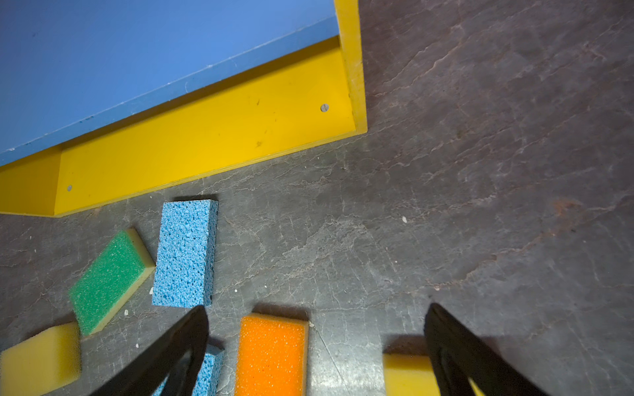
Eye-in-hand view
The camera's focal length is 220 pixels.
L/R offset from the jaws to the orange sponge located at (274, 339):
3.6 cm left
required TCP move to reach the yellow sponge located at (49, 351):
33.9 cm left / 21.4 cm down / 11.3 cm forward
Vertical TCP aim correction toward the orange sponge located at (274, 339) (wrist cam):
Down
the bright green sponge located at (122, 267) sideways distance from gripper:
24.5 cm left
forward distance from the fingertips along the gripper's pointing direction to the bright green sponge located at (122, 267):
15.8 cm
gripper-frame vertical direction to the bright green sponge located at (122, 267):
Down
